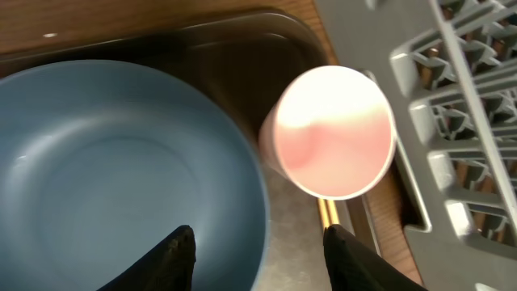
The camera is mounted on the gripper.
Prompt: Sideways adjustment for the small pink cup near (327, 138)? Use mm.
Response: Right 54 mm

Prompt: How far ahead of the fingertips, in the direction they point, is the small pink cup near (327, 138)? Use mm.
Response: 118 mm

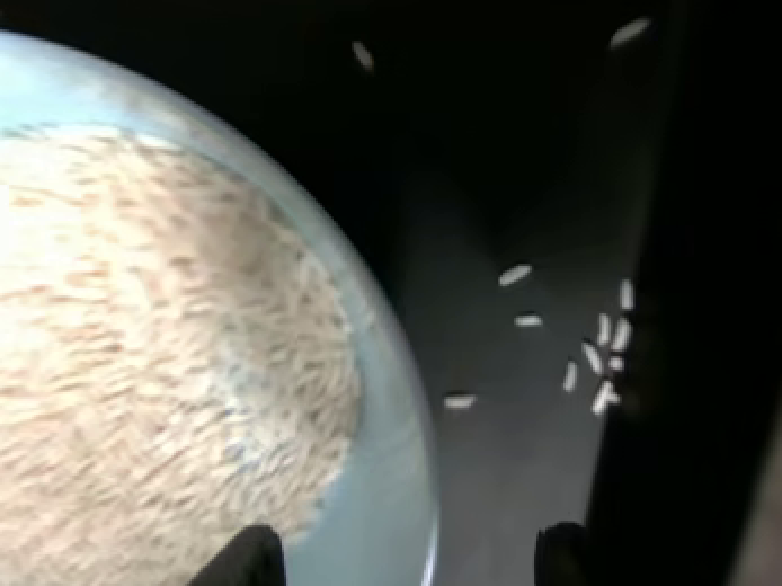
Prompt: Sideways adjustment for the rice near (77, 379)? Use mm.
Response: Left 59 mm

Prompt: How far ahead of the fingertips, in the direction they point, is the rice near (77, 379)? Use mm.
Response: 41 mm

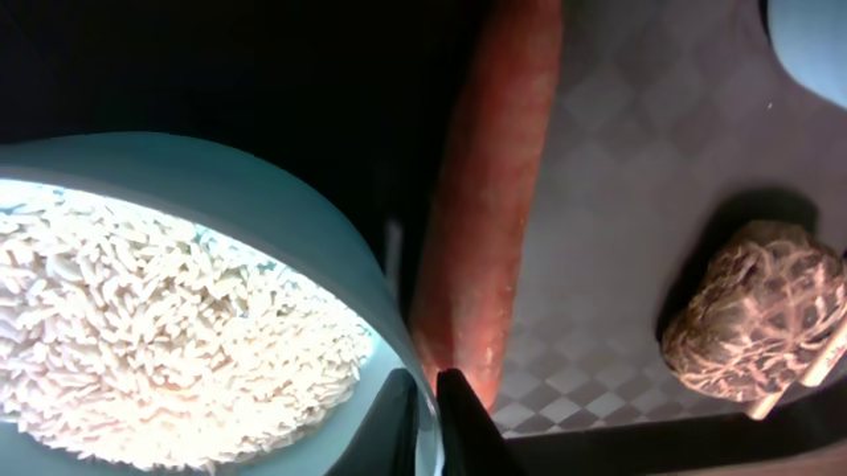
Prompt: Sideways adjustment for the rice near (183, 355)? Use mm.
Response: Left 61 mm

Prompt: How far ahead of the fingertips, in the direction they point, is the rice near (183, 355)? Use mm.
Response: 14 mm

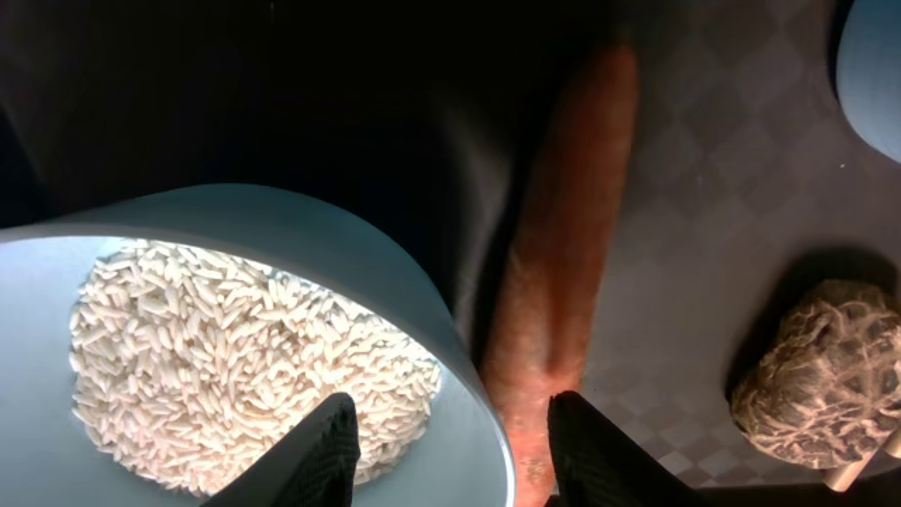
Prompt: Sideways adjustment for the rice near (217, 344)? Use mm.
Response: Left 57 mm

Prompt: How far ahead of the fingertips, in the direction they point, is the rice near (217, 344)? Use mm.
Response: 20 mm

